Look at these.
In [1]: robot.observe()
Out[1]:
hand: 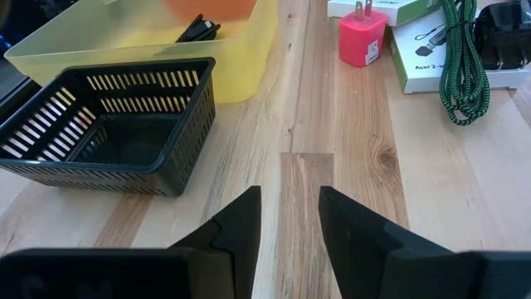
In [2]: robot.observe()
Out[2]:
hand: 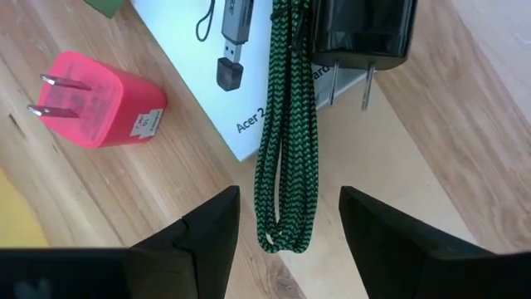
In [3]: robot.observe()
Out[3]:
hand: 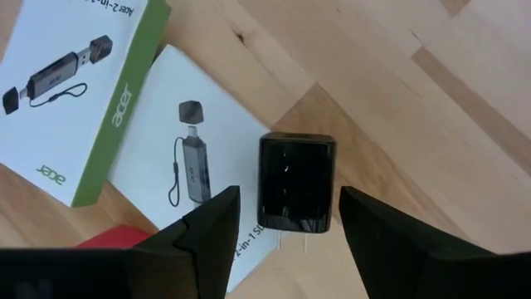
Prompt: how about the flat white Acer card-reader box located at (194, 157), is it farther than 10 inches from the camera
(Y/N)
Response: N

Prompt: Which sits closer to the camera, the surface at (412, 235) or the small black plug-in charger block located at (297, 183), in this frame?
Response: The surface at (412, 235) is the nearer one.

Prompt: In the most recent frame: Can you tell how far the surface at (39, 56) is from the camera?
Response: 5.7 inches.

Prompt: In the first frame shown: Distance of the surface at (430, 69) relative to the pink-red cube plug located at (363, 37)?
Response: I get 2.4 inches.

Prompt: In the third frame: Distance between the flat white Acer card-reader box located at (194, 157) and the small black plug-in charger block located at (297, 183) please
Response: roughly 2.5 inches

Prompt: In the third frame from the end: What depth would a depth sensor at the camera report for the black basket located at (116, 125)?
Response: Its depth is about 10.3 inches.

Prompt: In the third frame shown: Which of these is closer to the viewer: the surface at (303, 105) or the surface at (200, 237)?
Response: That's the surface at (200, 237).

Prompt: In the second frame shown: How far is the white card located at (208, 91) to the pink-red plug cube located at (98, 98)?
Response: Just about 1.7 inches.

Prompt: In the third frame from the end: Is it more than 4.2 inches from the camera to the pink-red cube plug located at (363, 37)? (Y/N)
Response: Y

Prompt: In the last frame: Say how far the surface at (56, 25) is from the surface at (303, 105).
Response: I'd say 5.5 inches.

